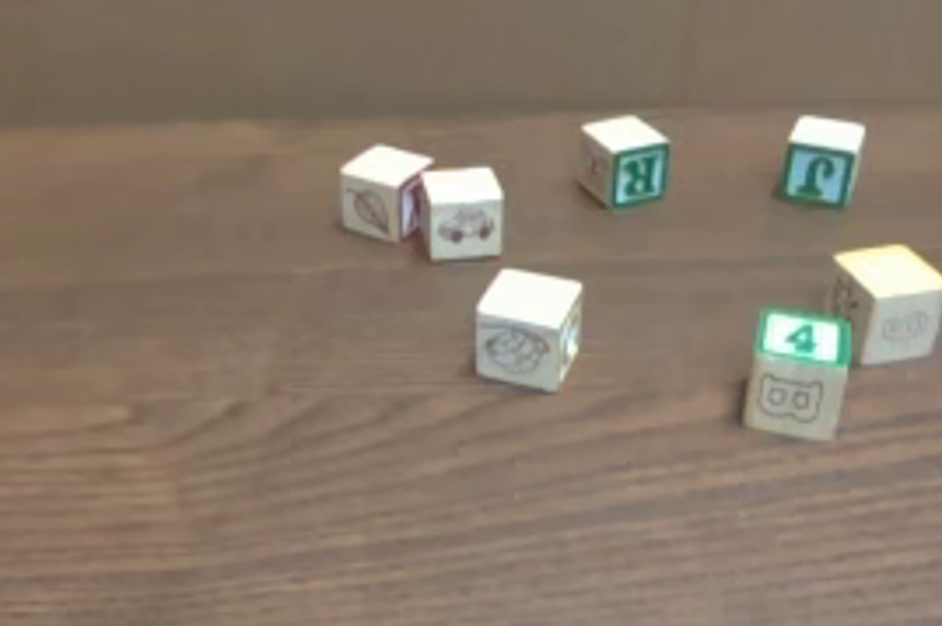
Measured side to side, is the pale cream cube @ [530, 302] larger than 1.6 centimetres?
yes

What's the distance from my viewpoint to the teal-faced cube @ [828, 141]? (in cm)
50.7 centimetres

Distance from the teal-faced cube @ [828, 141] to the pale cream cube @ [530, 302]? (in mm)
195 millimetres

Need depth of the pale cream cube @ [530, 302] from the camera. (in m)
0.396 metres

